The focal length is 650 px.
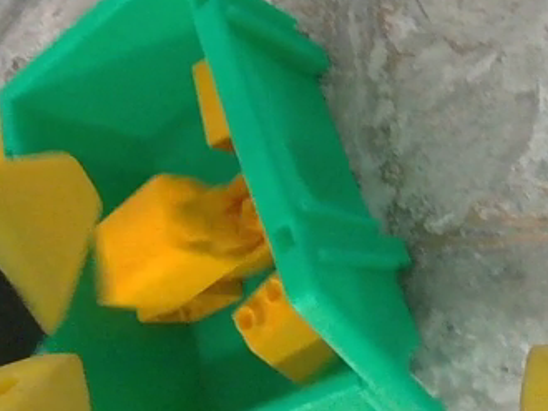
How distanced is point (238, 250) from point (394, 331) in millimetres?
64

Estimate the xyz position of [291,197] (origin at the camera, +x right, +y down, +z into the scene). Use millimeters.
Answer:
(5, -3, 188)

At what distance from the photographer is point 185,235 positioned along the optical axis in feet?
0.764

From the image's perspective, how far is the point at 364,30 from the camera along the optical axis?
0.265 meters

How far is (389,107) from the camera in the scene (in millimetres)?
255

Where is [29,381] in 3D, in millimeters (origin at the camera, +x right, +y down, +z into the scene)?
(-30, 22, 84)

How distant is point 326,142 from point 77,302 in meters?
0.113

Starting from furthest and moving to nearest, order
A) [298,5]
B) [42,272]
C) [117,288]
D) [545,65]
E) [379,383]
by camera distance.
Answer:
[298,5] > [117,288] > [545,65] > [379,383] > [42,272]

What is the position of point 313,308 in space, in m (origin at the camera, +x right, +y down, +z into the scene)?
(0.011, 0.027, 0.178)

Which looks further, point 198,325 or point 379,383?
point 198,325

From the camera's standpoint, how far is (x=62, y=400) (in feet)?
0.294

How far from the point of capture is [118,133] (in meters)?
0.314

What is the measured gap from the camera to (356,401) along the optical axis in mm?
204

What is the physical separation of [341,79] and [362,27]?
0.93 inches

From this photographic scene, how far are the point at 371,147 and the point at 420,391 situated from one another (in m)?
0.099

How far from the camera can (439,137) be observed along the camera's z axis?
24.1 centimetres

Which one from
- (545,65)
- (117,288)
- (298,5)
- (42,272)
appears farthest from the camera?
(298,5)

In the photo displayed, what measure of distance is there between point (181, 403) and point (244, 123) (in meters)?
0.132

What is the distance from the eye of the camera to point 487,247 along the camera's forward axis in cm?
22.6

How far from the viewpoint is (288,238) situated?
186mm

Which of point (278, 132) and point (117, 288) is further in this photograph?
point (117, 288)

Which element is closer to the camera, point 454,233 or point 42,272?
point 42,272

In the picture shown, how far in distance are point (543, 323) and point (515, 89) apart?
8.0cm
